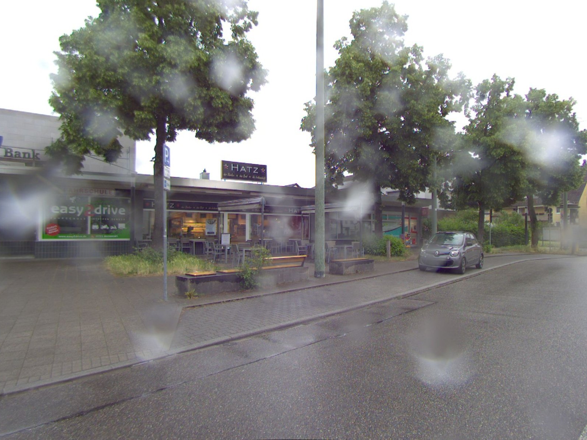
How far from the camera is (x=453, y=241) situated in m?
13.4

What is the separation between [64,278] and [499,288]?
1187 cm

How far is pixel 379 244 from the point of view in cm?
1913

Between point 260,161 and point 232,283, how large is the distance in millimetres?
13375

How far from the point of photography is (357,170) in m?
19.3

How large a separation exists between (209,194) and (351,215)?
1077 cm

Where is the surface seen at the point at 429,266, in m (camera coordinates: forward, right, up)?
(14.05, 5.32, -1.76)

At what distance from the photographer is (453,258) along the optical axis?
13.3 m

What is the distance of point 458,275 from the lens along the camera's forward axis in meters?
12.5

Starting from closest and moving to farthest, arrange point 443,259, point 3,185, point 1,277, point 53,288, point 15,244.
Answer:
point 53,288
point 1,277
point 443,259
point 3,185
point 15,244

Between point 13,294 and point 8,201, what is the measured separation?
39.9 feet

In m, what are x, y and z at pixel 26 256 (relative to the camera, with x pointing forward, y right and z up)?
(15.81, -11.60, -1.53)

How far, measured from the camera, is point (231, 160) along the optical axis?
20.5 m

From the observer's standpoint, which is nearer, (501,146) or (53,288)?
(53,288)

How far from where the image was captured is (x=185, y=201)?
787 inches

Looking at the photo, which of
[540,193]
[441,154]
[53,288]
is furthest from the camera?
[540,193]

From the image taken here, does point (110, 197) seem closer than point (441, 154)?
Yes

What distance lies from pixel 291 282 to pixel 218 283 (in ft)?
7.32

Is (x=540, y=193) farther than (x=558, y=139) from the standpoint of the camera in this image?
Yes

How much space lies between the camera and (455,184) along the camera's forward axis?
24.7 metres

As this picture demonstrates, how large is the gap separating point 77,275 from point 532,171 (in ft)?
91.3

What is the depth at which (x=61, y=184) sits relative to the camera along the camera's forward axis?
17051mm

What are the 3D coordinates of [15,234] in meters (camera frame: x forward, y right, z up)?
(17.37, -13.25, -0.65)
